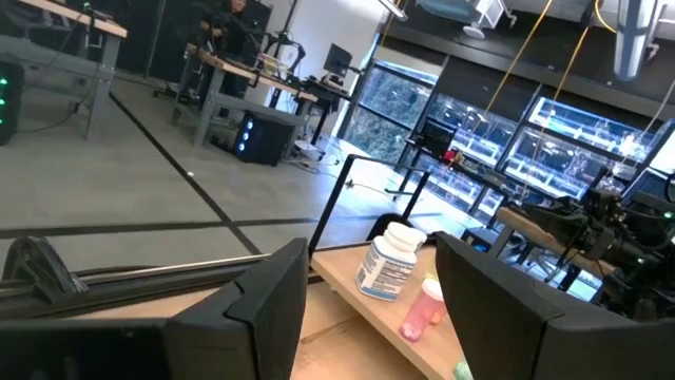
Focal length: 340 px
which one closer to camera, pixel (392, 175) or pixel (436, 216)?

Pixel (436, 216).

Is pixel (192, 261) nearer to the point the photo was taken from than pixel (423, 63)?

Yes.

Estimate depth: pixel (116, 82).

4.12 m.

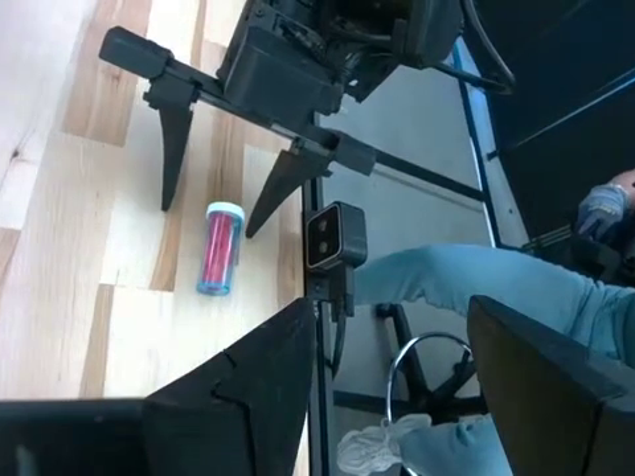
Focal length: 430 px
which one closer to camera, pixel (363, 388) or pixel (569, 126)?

Pixel (363, 388).

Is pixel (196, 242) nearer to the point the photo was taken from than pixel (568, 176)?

Yes.

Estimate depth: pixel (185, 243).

0.31 m.

